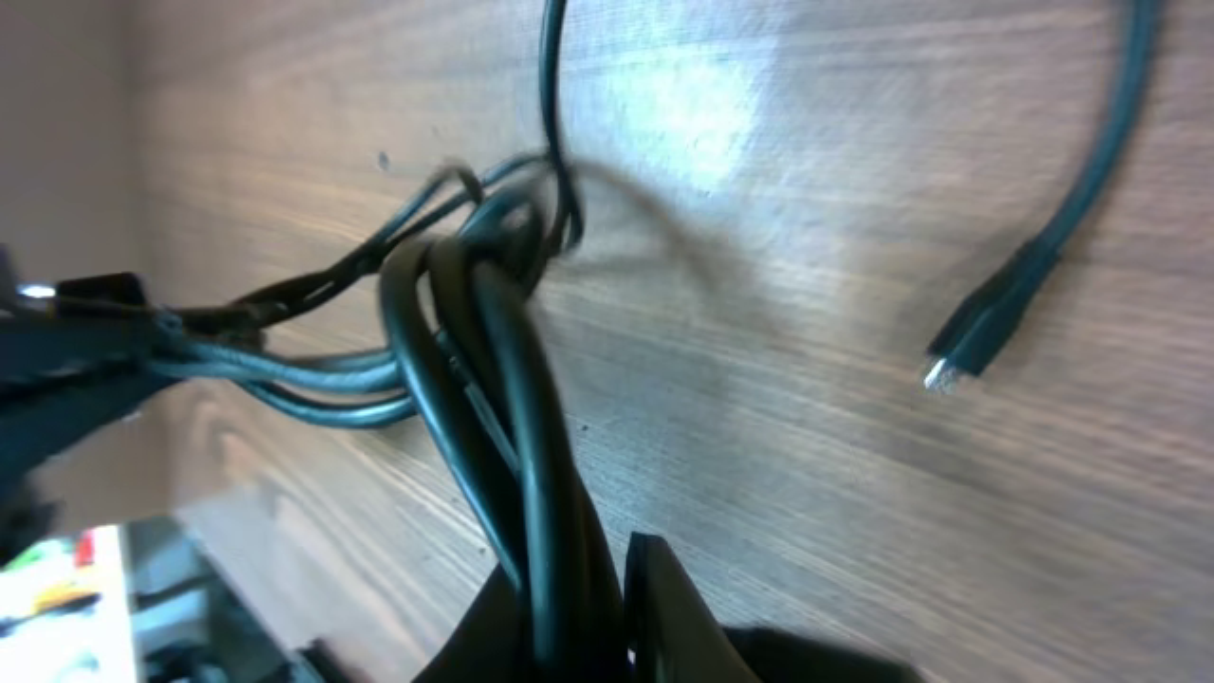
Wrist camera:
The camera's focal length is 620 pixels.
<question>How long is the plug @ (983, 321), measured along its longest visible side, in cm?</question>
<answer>approx. 4.9 cm</answer>
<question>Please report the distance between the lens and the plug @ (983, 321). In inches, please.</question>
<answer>approx. 6.7 in</answer>
